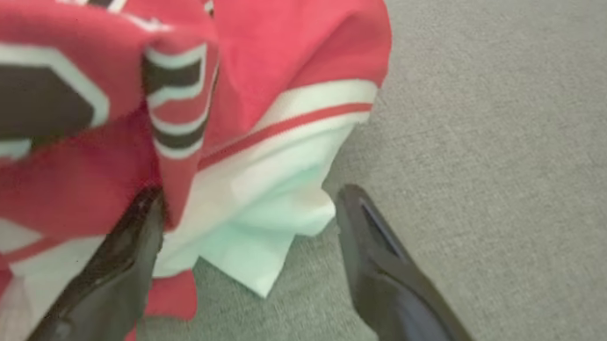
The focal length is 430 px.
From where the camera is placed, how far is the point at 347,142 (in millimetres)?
234

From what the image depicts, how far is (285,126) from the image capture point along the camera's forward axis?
152mm

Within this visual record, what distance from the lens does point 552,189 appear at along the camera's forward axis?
0.888 feet

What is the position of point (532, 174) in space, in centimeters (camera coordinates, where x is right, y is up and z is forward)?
(13.1, -0.1, 27.0)

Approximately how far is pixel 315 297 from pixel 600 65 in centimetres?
31.8

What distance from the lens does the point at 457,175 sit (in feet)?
0.814

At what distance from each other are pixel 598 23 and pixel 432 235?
317 mm

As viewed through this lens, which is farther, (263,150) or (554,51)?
(554,51)

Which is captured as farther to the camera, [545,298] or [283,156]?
[545,298]

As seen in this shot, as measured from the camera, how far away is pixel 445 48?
303 millimetres

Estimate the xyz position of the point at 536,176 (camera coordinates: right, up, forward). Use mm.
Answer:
(133, -2, 271)

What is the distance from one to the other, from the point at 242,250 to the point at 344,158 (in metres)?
0.078

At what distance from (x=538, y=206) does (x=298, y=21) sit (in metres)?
0.182

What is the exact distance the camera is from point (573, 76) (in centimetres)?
34.3

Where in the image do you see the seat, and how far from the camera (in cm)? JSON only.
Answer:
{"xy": [563, 163], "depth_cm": 28.6}

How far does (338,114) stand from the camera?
0.163 m

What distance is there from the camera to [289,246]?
18.3cm
